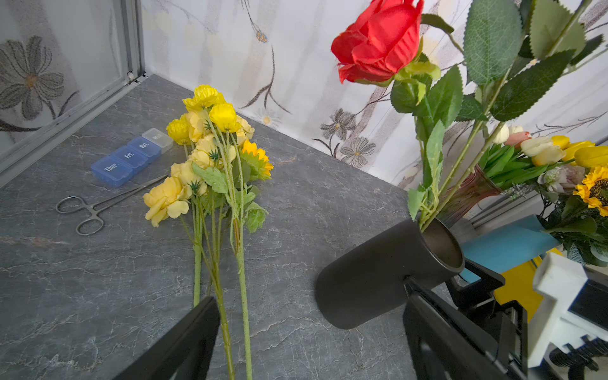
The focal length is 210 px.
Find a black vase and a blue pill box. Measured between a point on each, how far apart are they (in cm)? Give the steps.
Black vase: at (359, 290), depth ≈ 27.4 cm
Blue pill box: at (110, 169), depth ≈ 29.8 cm
Difference across the image ≈ 37.5 cm
Depth difference = 29.8 − 27.4 = 2.4 cm
Total distance = √(difference across the image² + depth difference²) = √(37.5² + 2.4²) = 37.6 cm
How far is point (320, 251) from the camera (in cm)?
40.8
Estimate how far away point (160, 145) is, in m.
0.357
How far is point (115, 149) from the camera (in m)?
0.339
